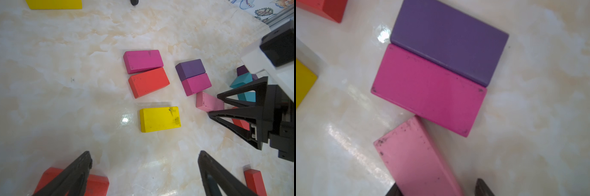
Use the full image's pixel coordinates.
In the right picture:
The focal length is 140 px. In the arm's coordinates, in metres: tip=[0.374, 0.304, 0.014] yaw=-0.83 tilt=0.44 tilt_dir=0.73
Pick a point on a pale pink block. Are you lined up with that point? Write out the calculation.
Pale pink block: pixel (418, 169)
Going straight down, the gripper lands at: (440, 189)
Error right in the image: about -0.014 m
Error up in the image: about 0.018 m
Image right, in the arm's axes = (cos(yaw), sin(yaw)) = (cos(-0.83), sin(-0.83)) = (0.675, -0.738)
Image up, in the arm's axes = (-sin(yaw), cos(yaw)) = (0.738, 0.675)
Move = error right * image right + error up * image up = -0.014 * (0.675, -0.738) + 0.018 * (0.738, 0.675) = (0.004, 0.022) m
Target = tip + move = (0.374, 0.304) + (0.004, 0.022) = (0.378, 0.326) m
Length of the move = sqrt(0.004^2 + 0.022^2) = 0.022 m
Lined up (within 0.02 m)? 0.022 >= 0.02, so no
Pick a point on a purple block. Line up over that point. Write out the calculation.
Purple block: pixel (450, 35)
Going straight down, the gripper lands at: (440, 189)
Error right in the image: about 0.004 m
Error up in the image: about 0.087 m
Image right, in the arm's axes = (cos(yaw), sin(yaw)) = (cos(-0.83), sin(-0.83)) = (0.675, -0.738)
Image up, in the arm's axes = (-sin(yaw), cos(yaw)) = (0.738, 0.675)
Move = error right * image right + error up * image up = 0.004 * (0.675, -0.738) + 0.087 * (0.738, 0.675) = (0.067, 0.056) m
Target = tip + move = (0.374, 0.304) + (0.067, 0.056) = (0.441, 0.360) m
Length of the move = sqrt(0.067^2 + 0.056^2) = 0.087 m
Lined up before the move (within 0.02 m)? 0.087 >= 0.02, so no
